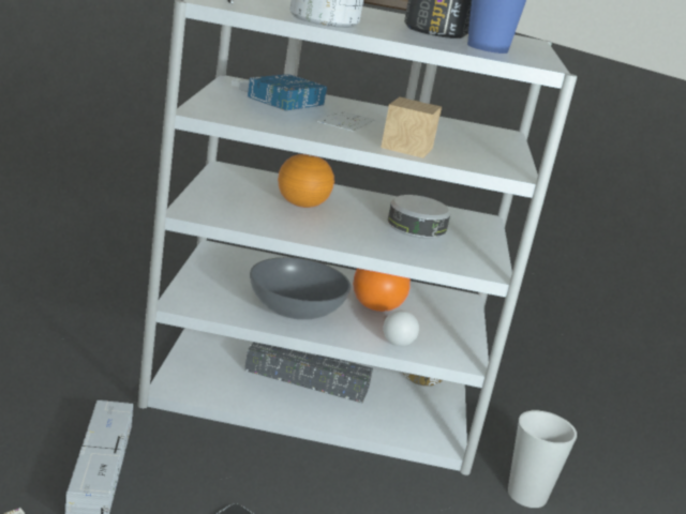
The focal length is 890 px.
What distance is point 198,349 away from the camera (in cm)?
138.6

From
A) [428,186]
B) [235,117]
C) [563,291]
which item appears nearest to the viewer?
[235,117]

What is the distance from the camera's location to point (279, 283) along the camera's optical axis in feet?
4.268

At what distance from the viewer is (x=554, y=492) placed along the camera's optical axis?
1.227 meters

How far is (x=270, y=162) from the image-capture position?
2.383m

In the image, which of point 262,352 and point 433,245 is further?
point 262,352

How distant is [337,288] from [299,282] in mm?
61

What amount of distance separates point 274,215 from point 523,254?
338 mm

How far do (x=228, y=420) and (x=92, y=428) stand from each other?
200 millimetres

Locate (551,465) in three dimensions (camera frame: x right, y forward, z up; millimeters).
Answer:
(269, 1152, -269)

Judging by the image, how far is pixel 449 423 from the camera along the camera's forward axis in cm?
131.2

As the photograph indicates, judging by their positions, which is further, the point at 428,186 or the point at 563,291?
the point at 428,186

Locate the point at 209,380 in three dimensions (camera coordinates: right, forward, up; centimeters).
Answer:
(-19.6, 130.9, -18.2)

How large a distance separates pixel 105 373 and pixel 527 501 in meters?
0.627

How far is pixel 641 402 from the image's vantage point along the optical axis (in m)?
1.505

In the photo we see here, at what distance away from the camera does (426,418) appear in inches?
51.74

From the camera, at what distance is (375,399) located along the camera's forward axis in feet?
4.388

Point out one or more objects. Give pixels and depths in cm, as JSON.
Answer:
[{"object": "can", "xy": [418, 216], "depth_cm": 121.1}, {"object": "cup", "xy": [538, 456], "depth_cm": 114.7}, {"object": "box", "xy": [286, 91], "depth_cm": 119.0}, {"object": "bowl", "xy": [299, 286], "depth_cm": 130.9}]
